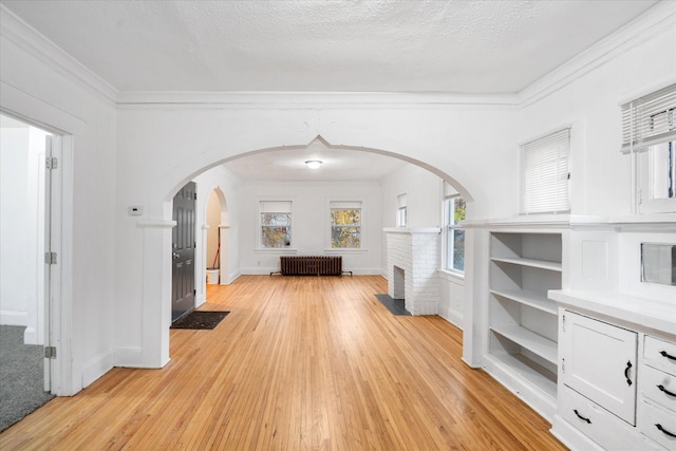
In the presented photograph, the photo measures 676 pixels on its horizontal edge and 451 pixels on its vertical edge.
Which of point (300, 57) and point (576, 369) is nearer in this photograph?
point (576, 369)

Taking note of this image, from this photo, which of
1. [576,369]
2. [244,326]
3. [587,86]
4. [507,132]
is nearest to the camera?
[576,369]

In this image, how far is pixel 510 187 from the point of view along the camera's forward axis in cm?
321

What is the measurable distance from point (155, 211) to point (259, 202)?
5964 millimetres

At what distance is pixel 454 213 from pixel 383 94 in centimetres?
256

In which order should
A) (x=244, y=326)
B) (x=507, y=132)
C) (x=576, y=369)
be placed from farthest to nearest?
(x=244, y=326), (x=507, y=132), (x=576, y=369)

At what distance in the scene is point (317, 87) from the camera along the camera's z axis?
298cm

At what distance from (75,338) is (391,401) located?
109 inches

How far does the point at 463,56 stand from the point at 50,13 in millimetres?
2888

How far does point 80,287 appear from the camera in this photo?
2.71 metres

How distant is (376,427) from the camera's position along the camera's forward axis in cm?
219

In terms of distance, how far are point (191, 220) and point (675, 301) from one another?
5.69m

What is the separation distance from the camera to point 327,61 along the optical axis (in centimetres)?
252

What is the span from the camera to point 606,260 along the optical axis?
2121 millimetres

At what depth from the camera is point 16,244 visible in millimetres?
4203

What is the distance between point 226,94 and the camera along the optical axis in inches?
122

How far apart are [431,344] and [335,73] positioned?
3220 millimetres

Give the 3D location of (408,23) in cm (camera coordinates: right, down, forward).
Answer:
(47, -135, 204)

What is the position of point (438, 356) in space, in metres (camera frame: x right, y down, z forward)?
(1.13, 1.46, 3.41)

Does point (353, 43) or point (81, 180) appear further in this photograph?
point (81, 180)

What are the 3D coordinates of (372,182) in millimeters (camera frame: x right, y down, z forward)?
(1024, -1292, 9102)

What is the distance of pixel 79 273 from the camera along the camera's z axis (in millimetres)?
2699
